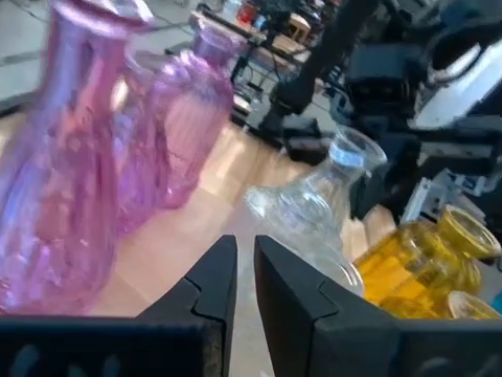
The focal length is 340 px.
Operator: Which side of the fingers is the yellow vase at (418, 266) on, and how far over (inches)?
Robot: right by 4.2
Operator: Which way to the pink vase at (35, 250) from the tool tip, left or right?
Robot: left
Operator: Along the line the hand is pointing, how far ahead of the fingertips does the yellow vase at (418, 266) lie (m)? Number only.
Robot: 0.074
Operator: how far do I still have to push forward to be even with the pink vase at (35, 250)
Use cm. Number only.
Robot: 2.2
